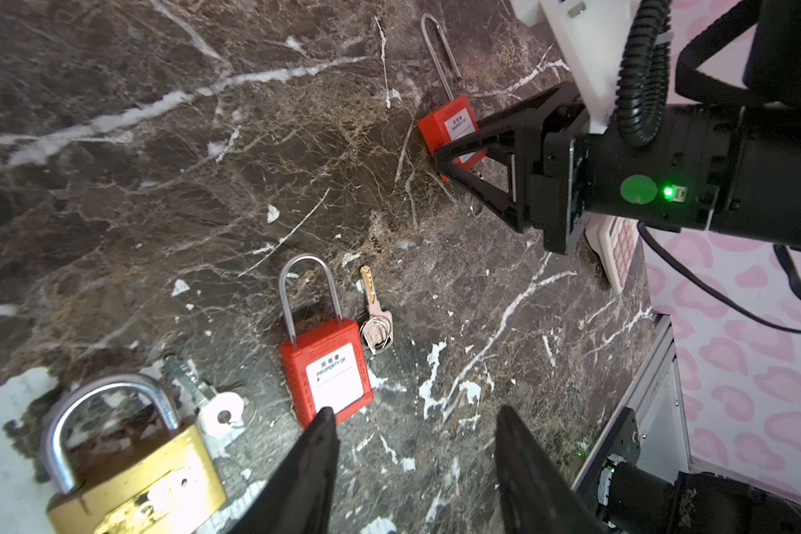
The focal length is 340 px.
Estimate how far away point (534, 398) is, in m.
0.334
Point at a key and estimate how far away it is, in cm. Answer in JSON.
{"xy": [378, 328], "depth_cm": 21.9}
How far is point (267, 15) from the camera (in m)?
0.184
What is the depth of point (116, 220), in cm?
14.4
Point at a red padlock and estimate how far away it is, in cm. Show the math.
Position in the image: (323, 358)
Endpoints: (280, 348), (358, 330)
Span in the image = √((358 − 280)² + (348 − 330)²) = 80 px
Real span ≈ 4.1 cm
Distance from the camera = focal length × real span ÷ span in the image = 340 × 4.1 ÷ 80 = 17.4 cm
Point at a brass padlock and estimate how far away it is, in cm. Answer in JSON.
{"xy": [156, 492], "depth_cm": 13.7}
